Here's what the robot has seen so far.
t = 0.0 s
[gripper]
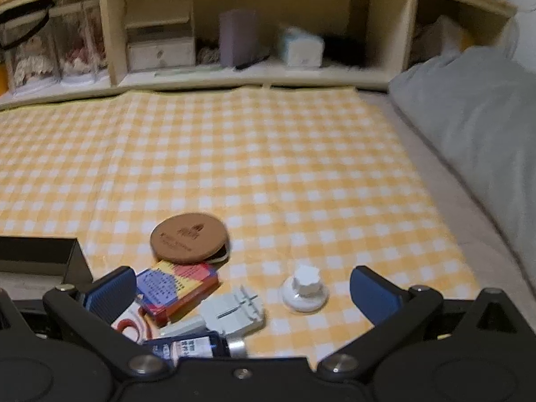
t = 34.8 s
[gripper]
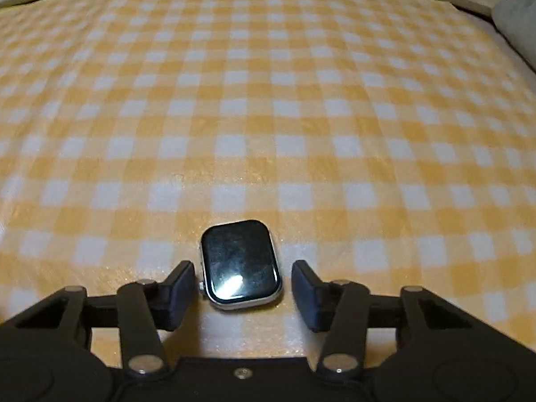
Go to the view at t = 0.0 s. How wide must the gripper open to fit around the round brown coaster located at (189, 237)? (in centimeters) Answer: ~9.9 centimeters
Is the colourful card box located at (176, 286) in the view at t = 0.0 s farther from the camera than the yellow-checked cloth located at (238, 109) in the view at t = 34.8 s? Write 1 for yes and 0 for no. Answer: 1
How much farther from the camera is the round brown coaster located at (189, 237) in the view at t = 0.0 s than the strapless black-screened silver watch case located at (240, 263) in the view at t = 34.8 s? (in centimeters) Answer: 23.8 centimeters
